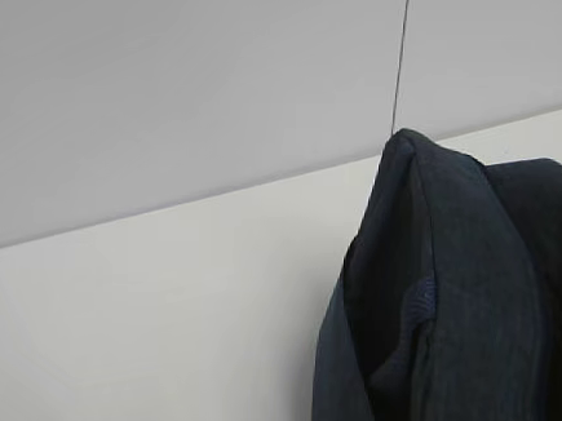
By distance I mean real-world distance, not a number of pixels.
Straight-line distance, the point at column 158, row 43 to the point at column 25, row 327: 23.2 cm.
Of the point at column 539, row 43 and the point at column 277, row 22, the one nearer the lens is the point at column 277, row 22.
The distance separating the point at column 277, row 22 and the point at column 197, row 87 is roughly 8.7 cm.
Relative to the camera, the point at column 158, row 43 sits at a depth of 50.7 cm.
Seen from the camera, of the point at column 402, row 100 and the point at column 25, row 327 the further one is the point at column 402, row 100.
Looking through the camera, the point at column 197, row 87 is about 54.2 cm away.
